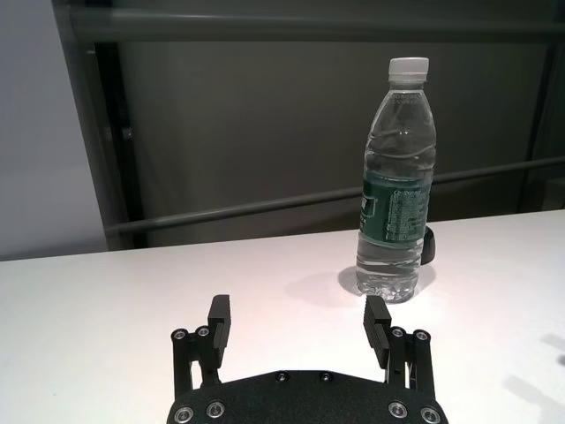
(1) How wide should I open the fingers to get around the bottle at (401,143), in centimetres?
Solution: 5.6
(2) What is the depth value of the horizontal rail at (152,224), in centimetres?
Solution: 67.6
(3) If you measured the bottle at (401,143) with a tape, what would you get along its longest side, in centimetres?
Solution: 21.4
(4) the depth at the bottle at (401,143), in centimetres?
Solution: 27.9
